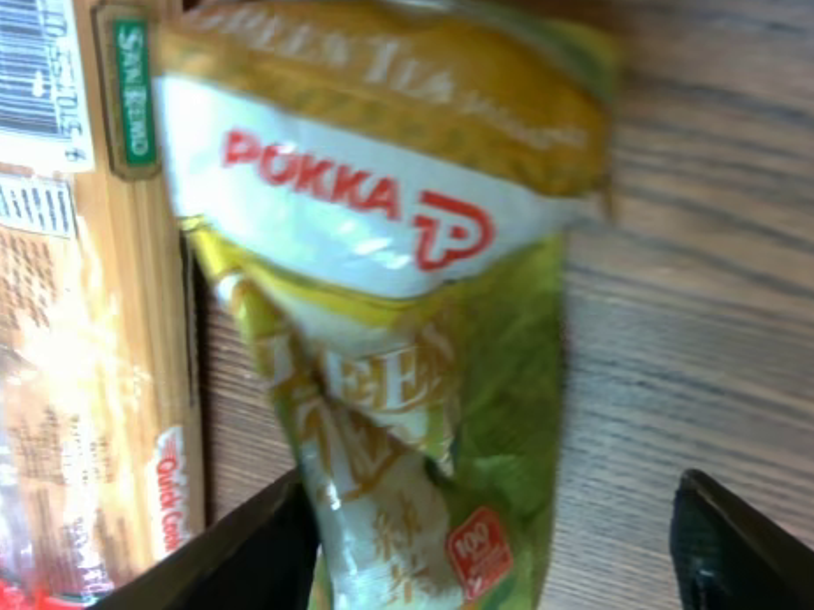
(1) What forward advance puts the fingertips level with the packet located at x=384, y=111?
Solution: 0.6 centimetres
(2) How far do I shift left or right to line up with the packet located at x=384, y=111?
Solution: 1.4 centimetres left
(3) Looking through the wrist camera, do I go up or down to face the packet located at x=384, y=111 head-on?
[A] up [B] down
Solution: [A]
